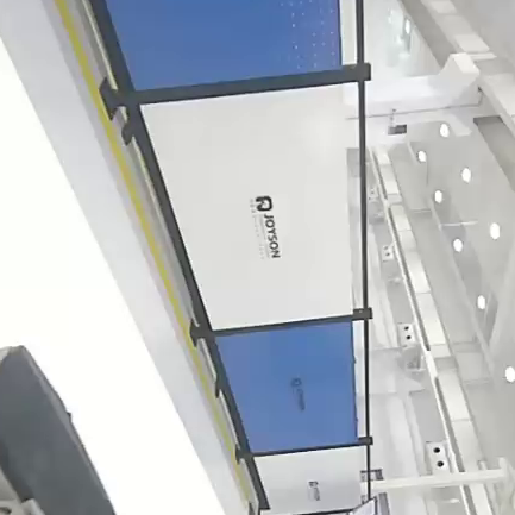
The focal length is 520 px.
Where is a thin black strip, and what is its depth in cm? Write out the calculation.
Position in the image: (344, 75)
Edge pixels: (119, 100), (370, 71)
Apparent size = sqrt((370 - 119)**2 + (100 - 71)**2) = 253 px
True size ~ 86.1 cm
Distance from the camera = focal length * true size / apparent size = 520 * 86.1 / 253 = 177.0 cm
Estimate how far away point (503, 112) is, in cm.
518.9
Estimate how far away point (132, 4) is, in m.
1.598
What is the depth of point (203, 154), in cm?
185.9
